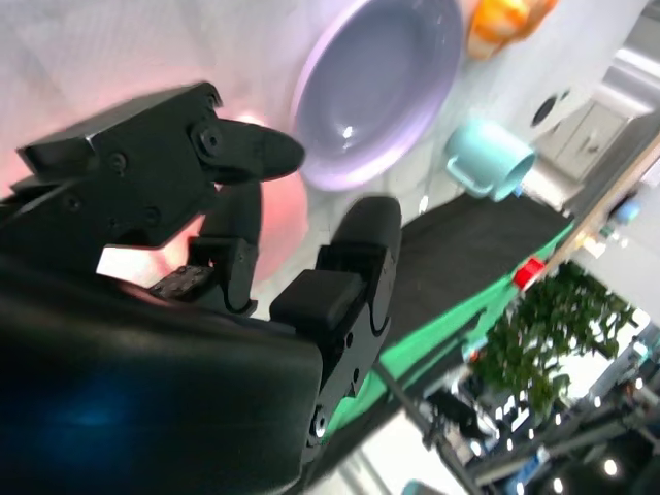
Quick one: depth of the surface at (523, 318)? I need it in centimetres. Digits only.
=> 395.4
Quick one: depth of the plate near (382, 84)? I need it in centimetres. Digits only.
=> 38.9
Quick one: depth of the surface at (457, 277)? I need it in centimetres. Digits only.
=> 101.2
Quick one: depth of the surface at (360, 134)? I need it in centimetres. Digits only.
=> 41.8
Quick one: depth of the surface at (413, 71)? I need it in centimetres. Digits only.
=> 39.9
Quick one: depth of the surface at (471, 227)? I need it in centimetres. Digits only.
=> 110.9
